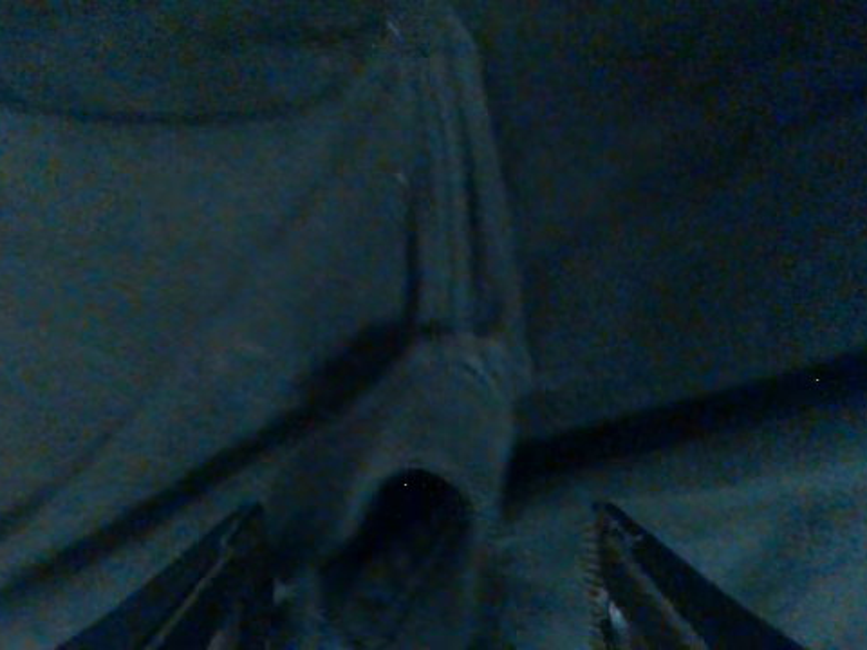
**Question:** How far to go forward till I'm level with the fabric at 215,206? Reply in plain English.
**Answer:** Ignoring sideways offset, the fabric at 215,206 is ahead of the fingertips along the gripper's pointing direction by 44 millimeters.

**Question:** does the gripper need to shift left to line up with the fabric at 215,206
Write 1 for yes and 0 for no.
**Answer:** 1

